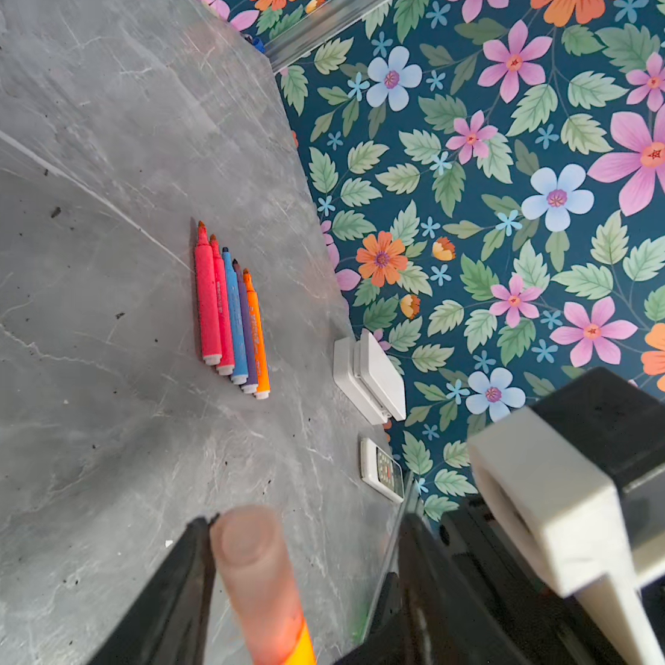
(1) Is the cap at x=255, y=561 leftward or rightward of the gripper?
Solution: left
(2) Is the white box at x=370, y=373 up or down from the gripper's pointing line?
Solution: down
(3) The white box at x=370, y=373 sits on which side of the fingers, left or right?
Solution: right
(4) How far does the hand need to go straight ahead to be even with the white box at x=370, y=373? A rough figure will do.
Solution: 38 centimeters
